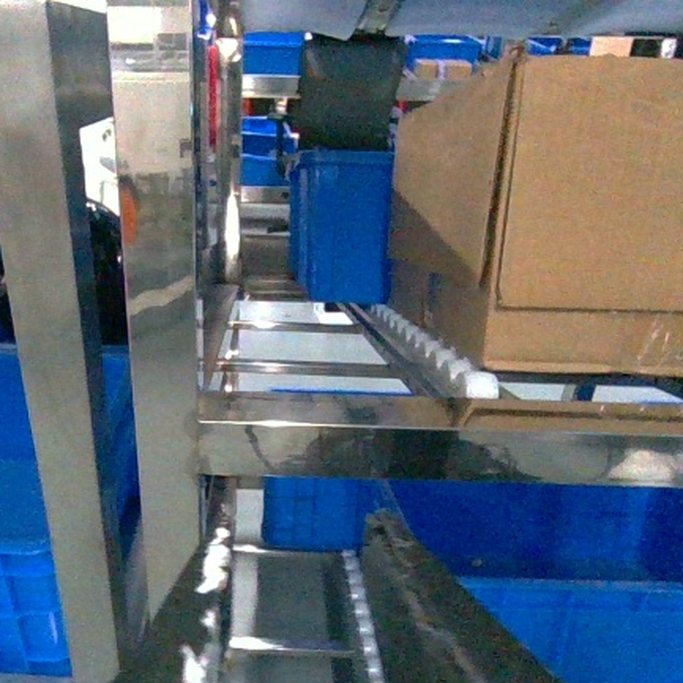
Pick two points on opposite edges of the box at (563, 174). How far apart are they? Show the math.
Actual size ≈ 19.6 cm
Endpoints: (563, 57), (563, 371)
Size in pixels = 371 − 57 = 314 px
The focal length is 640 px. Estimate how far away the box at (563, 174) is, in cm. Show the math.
Distance = focal length × actual size / size in pixels = 640 × 19.6 / 314 = 39.9 cm
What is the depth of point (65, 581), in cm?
43.7
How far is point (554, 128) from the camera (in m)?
0.38
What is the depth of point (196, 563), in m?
0.08
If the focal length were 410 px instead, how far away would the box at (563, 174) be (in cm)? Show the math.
Distance = focal length × actual size / size in pixels = 410 × 19.6 / 314 = 25.6 cm
